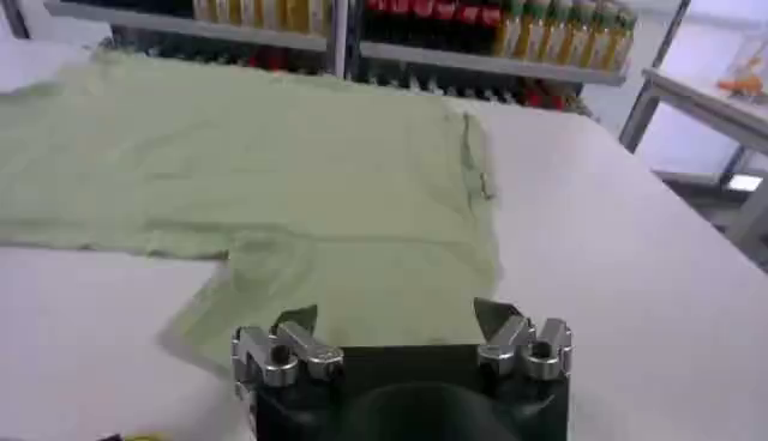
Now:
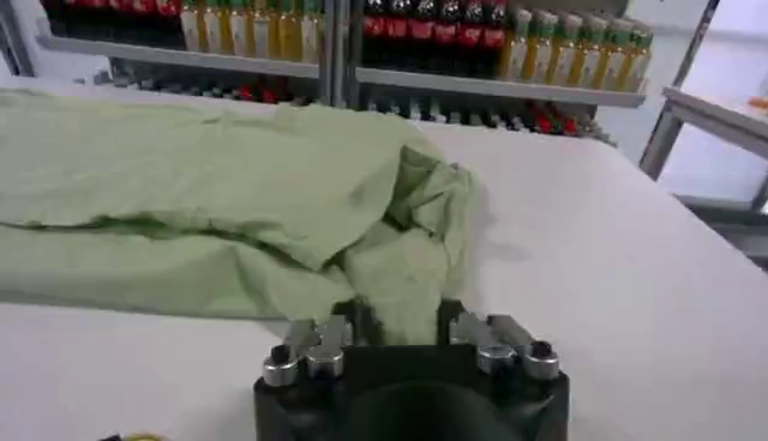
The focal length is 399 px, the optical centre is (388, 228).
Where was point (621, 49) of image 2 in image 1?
[606, 31]
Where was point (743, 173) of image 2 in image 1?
[712, 150]
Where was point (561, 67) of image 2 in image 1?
[551, 47]
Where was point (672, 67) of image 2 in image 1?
[652, 49]
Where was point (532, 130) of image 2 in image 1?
[522, 104]
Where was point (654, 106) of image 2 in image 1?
[634, 85]
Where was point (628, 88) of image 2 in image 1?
[611, 68]
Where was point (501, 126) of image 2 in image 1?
[493, 100]
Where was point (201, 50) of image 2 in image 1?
[209, 21]
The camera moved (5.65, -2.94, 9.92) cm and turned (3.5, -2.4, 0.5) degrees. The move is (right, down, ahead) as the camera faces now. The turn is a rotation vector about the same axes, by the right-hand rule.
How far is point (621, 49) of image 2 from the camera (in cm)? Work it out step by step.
Same point in image 1: (606, 31)
Lens distortion: small
Without the rotation = (606, 31) rotated by (-3.5, 2.4, -0.5) degrees = (620, 54)
Disparity in y = 54 - 49 = 5 px, too small to triangulate
Depth by eye ≈ 114.9 cm
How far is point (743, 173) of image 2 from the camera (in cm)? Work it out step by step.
Same point in image 1: (712, 150)
Lens distortion: small
Without the rotation = (712, 150) rotated by (-3.5, 2.4, -0.5) degrees = (736, 170)
Disparity in x = 736 - 743 = -7 px, too small to triangulate
Depth by eye ≈ 198.1 cm
